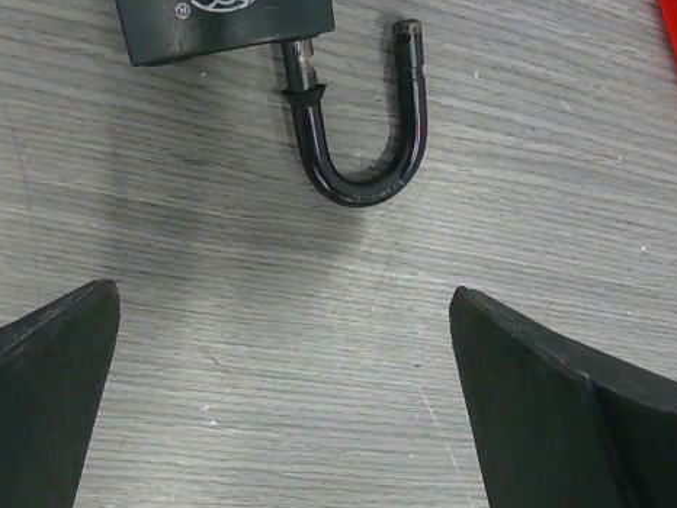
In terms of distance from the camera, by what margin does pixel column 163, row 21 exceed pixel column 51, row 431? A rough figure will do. Something like 2 centimeters.
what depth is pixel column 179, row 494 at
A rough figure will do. Its depth is about 20 centimeters.
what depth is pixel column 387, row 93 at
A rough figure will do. 17 centimeters or so.
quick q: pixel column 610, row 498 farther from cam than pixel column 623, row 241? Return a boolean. False
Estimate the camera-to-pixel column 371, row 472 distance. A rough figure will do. It's roughly 22 centimeters from the lens.
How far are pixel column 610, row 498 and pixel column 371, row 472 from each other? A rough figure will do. About 15 centimeters, straight-line.
